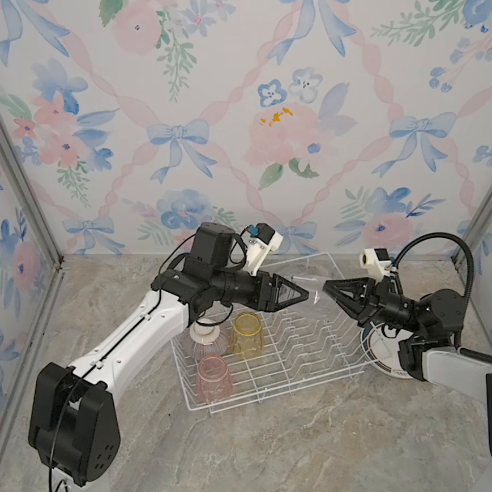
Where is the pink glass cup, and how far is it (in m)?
(214, 383), 0.871 m
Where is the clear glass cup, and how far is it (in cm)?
(355, 415), 92.5 cm
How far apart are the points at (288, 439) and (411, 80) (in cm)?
79.9
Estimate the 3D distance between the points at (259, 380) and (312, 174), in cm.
52.8
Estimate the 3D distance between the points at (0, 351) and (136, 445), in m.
0.399
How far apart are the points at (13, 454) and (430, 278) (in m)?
1.118
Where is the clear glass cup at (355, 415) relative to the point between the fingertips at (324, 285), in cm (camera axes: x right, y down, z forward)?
10.1, 27.9, 15.2
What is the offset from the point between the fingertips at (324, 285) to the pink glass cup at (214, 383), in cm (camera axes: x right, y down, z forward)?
-20.5, 19.8, 9.7
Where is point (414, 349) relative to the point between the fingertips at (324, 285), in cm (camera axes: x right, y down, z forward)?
14.5, 11.3, -4.9
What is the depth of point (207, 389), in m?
0.874
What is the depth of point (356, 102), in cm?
93.1
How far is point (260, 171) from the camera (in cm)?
105.9
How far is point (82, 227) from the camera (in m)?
1.188
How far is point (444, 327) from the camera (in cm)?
66.5
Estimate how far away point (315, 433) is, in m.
0.905
